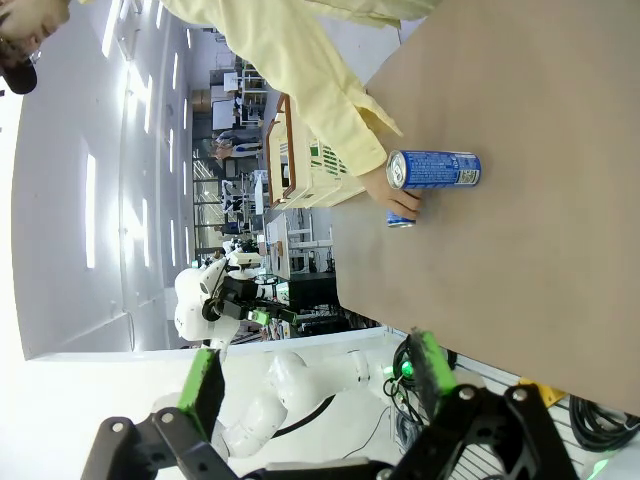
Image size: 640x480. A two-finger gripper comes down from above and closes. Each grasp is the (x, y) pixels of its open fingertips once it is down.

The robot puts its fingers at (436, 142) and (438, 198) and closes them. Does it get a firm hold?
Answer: No

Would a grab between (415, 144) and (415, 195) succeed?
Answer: Yes

